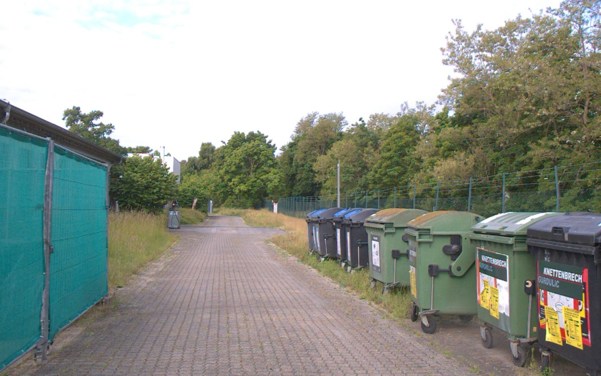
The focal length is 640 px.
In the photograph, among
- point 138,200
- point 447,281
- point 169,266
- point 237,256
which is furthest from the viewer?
point 138,200

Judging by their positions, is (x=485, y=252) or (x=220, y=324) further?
(x=220, y=324)

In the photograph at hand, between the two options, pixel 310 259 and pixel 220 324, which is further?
pixel 310 259

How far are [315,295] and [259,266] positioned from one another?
18.9ft

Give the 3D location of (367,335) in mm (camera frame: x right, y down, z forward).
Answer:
(791, 1650, 7509)

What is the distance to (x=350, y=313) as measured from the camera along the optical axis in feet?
29.9

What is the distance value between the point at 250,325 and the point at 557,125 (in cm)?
3982

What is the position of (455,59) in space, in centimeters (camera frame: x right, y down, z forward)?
(1162, -919, 4783)

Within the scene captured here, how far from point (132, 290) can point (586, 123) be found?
34.5 meters

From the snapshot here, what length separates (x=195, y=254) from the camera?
21.1m

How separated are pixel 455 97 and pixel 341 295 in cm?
3721

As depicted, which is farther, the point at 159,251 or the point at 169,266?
the point at 159,251

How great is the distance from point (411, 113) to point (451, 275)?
68.1 m

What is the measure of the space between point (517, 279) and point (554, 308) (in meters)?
0.65

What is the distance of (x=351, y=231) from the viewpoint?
534 inches

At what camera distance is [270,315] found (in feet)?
28.5

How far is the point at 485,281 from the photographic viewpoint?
7.06 metres

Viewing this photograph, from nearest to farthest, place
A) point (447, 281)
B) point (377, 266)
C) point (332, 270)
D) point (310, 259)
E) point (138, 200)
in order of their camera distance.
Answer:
point (447, 281) < point (377, 266) < point (332, 270) < point (310, 259) < point (138, 200)

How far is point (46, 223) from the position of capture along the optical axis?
598 cm

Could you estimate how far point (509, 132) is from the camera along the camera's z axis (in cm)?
3880

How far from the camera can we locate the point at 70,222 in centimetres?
684

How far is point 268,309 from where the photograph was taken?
9.19 m

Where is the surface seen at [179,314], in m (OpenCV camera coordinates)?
(-1.64, 1.65, 8.70)
